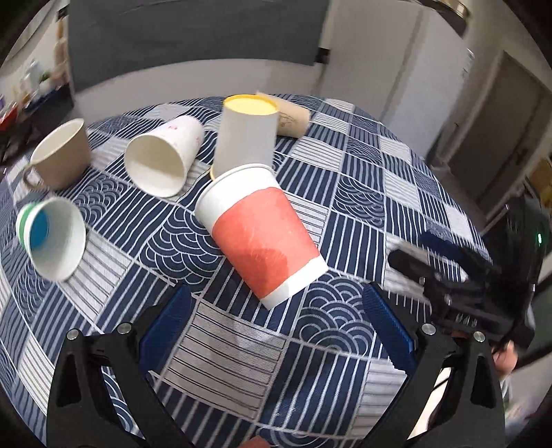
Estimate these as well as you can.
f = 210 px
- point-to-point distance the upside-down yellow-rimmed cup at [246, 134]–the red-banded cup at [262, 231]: 10.1 cm
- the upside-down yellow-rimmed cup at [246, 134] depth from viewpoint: 18.1 cm
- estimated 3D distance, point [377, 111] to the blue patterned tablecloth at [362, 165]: 59.0 cm
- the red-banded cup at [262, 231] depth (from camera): 13.2 cm
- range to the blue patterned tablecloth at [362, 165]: 31.6 cm
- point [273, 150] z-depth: 21.9 cm
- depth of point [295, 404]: 11.6 cm
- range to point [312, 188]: 25.7 cm
